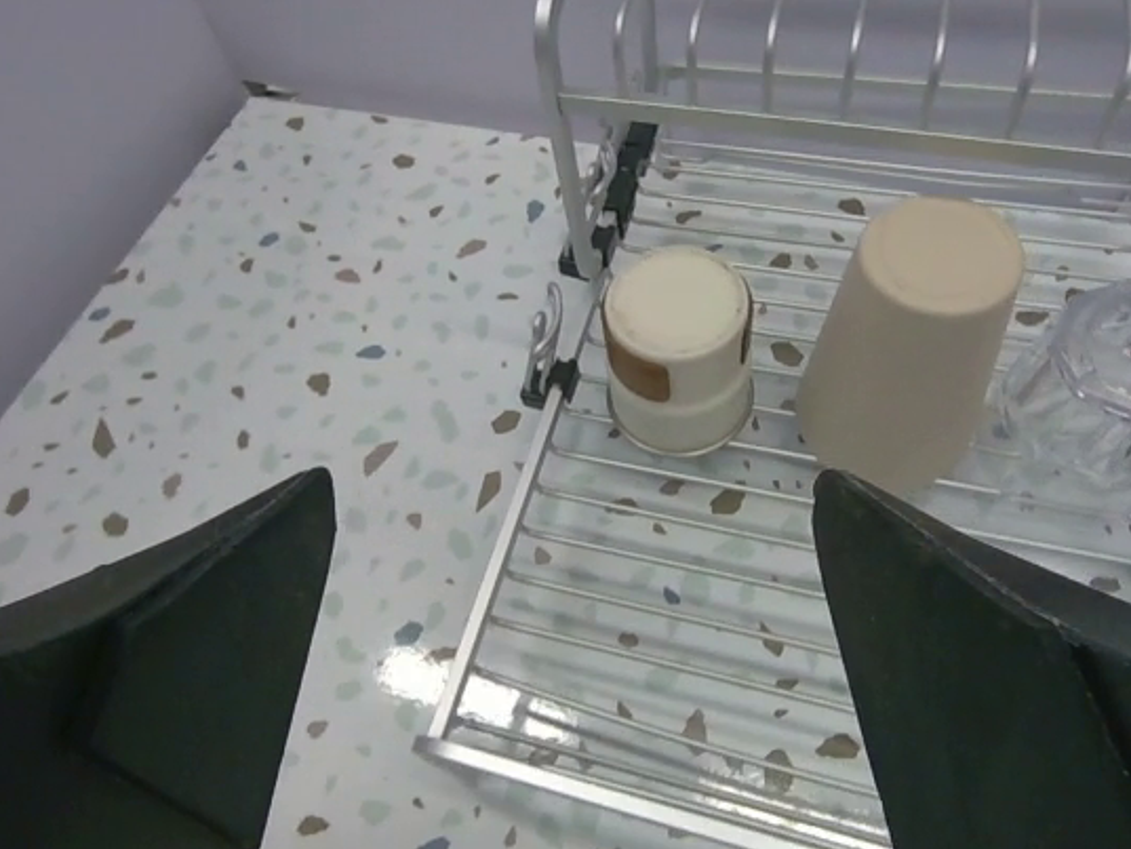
Which direction, right or left, would a robot push the taller beige cup at pixel (896,378) to get it to the small cup at pixel (677,314)?
Answer:
left
Is the small cup at pixel (677,314) small enough across to fit between gripper fingers set to 10 centimeters?
Answer:
yes
